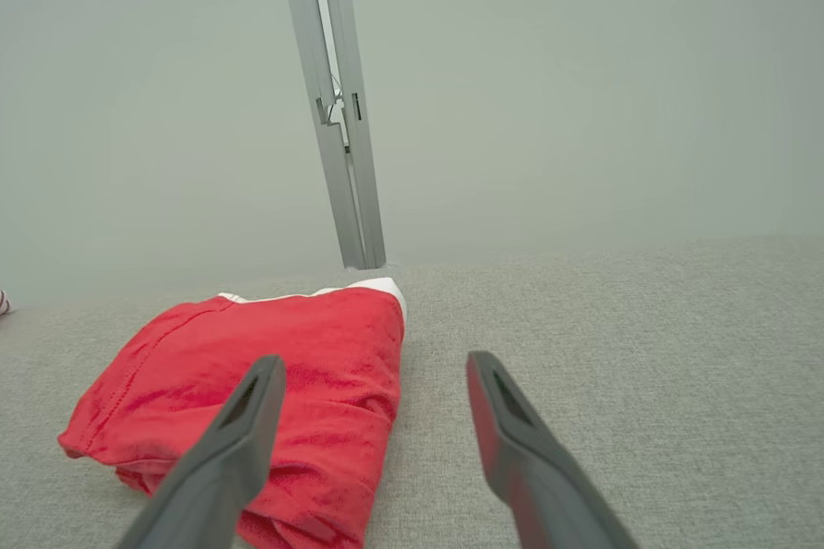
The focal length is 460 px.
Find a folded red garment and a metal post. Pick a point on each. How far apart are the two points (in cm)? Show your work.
Folded red garment: at (185, 378), depth ≈ 24.2 cm
Metal post: at (338, 167), depth ≈ 70.6 cm
Gap in the image plane ≈ 28.4 cm
Depth gap = 70.6 - 24.2 = 46.4 cm
Distance = √(gap in the image plane² + depth gap²) = √(28.4² + 46.4²) = 54.4 cm
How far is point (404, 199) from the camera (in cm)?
71.7
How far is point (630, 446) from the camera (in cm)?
22.5
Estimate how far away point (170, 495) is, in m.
0.07
